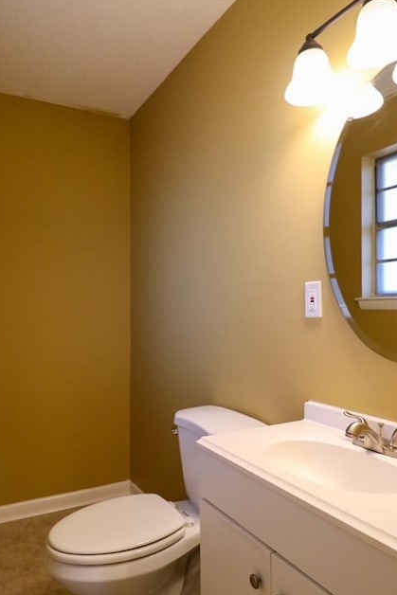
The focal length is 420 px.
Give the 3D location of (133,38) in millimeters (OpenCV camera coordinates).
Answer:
(-308, -1191, 1972)

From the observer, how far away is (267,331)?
62.1 inches

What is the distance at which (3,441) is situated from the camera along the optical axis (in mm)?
2322

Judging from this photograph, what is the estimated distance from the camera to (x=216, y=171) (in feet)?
6.16

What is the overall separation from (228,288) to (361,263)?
0.63 meters

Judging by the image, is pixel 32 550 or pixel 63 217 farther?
pixel 63 217

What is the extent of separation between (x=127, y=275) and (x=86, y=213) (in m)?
0.46

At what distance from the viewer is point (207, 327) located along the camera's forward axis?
1928 mm

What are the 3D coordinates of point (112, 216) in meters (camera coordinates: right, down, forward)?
(-0.57, -0.52, 2.71)

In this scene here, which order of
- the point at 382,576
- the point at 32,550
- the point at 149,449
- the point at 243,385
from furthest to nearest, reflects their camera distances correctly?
the point at 149,449
the point at 32,550
the point at 243,385
the point at 382,576

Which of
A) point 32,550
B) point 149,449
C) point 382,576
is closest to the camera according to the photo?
point 382,576

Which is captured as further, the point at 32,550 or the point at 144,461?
the point at 144,461

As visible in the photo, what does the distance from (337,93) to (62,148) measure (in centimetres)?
177

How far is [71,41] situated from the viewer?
1.97 meters

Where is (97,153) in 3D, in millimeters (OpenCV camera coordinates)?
(-650, -905, 2661)

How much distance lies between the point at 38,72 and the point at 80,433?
2060 mm

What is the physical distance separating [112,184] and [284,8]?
149 centimetres

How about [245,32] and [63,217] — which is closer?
[245,32]

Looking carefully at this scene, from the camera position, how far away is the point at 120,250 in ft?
8.96

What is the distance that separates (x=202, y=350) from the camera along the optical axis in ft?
6.43

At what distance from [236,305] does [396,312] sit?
70cm

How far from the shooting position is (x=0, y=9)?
175 centimetres

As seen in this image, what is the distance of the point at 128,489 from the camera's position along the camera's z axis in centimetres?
268
